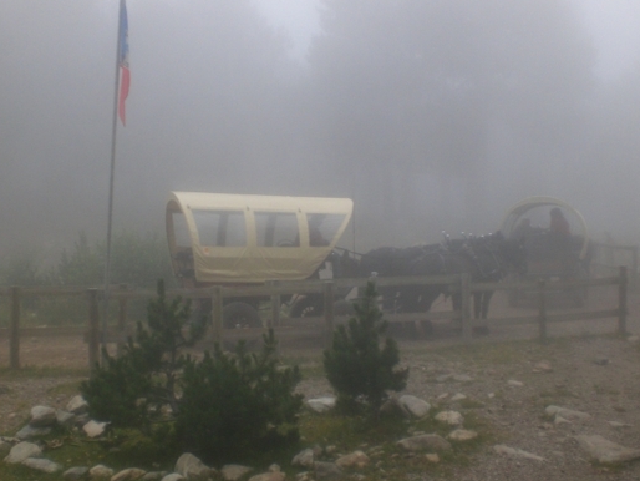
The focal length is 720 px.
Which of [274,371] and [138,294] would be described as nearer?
[274,371]

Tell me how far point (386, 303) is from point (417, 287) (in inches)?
29.2

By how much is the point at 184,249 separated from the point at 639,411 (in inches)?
313

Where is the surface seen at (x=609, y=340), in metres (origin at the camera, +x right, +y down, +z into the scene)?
(4.58, 1.59, 11.43)

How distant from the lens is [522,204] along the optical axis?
1954 centimetres

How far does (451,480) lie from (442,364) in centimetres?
450

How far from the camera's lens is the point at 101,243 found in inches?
743

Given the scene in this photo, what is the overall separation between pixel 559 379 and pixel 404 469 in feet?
12.9

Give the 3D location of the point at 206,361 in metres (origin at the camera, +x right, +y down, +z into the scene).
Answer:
(-0.94, 1.01, 5.96)

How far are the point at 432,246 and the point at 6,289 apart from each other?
25.2ft

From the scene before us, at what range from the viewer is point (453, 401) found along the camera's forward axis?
7.78m

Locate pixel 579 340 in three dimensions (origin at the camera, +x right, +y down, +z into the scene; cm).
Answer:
(412, 159, 1148)

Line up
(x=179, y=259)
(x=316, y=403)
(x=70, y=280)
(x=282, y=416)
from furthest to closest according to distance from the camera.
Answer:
(x=70, y=280), (x=179, y=259), (x=316, y=403), (x=282, y=416)

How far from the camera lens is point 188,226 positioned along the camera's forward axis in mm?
11547

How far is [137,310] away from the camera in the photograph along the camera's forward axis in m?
15.4

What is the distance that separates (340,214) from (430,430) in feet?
21.0

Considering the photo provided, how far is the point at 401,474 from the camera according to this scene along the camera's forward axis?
220 inches

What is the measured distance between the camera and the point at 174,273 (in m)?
13.0

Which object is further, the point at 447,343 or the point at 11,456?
the point at 447,343

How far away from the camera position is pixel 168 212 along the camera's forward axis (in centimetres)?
1286

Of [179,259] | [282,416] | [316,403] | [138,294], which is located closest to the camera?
[282,416]

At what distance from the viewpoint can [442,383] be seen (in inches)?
347

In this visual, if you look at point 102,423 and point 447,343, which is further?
point 447,343
